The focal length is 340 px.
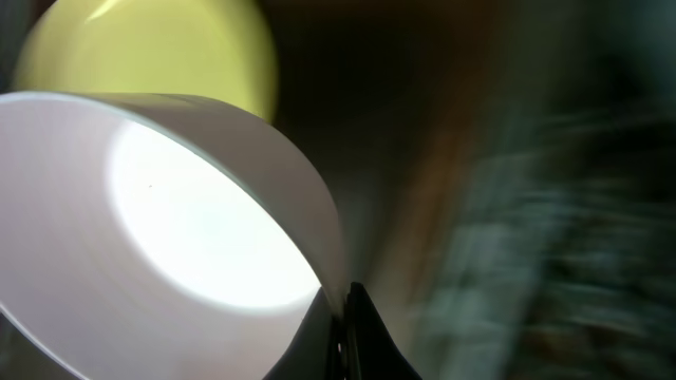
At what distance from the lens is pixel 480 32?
9.34 inches

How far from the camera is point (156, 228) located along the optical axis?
0.466 feet

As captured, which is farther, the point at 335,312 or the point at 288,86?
the point at 288,86

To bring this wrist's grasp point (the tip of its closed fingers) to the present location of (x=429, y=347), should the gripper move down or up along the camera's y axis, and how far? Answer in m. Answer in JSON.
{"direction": "down", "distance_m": 0.084}

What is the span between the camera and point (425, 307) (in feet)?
0.834

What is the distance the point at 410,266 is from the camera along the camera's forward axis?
254 millimetres

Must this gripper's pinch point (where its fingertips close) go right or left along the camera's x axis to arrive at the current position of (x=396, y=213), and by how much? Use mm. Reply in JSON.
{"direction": "right", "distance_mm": 46}

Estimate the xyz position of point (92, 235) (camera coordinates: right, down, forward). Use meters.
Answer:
(-0.096, 0.019, 0.134)

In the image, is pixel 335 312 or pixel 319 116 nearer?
pixel 335 312

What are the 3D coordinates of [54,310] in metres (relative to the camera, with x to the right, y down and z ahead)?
(-0.104, 0.045, 0.126)

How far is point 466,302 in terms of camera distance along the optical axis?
0.249 meters

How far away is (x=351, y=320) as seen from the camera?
0.236ft

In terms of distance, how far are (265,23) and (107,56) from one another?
0.127 meters

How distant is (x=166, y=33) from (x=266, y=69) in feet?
0.264

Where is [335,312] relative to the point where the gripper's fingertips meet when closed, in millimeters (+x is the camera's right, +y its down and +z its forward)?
(0, -7, -18)

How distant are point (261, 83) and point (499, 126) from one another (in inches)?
6.80

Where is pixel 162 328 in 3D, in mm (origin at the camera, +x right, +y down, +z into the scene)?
(-72, 59, 142)

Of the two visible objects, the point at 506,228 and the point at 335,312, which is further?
the point at 506,228

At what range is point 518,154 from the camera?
23.9 cm

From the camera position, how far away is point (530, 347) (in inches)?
9.65

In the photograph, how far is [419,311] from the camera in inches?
10.04

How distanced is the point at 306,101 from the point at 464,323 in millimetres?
199

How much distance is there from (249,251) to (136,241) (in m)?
0.049

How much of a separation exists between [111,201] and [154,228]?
2.0cm

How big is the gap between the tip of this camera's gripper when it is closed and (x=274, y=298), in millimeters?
54
